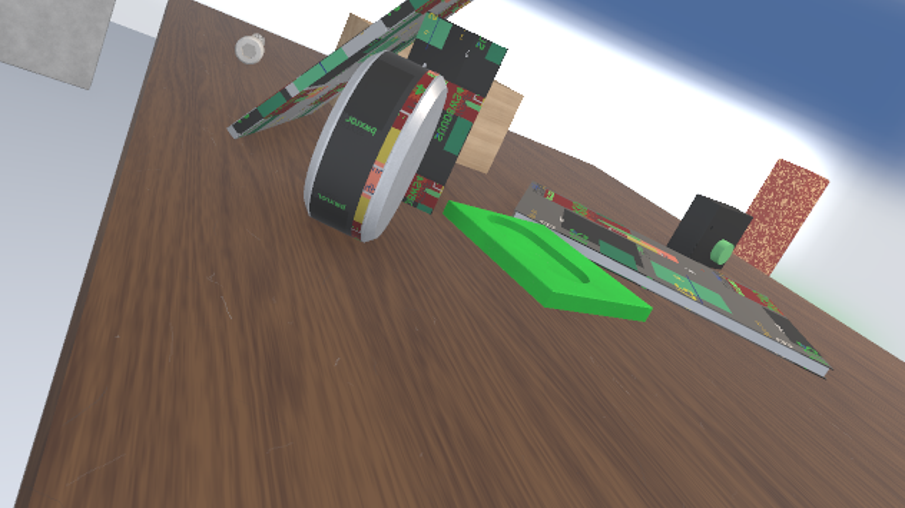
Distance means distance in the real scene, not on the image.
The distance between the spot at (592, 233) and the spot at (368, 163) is 29.9 cm.
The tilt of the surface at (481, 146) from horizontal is 90°.
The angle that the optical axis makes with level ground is 18°.
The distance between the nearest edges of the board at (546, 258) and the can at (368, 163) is 6.3 cm.
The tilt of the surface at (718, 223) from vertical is 0°.
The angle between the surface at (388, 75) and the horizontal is 34°.
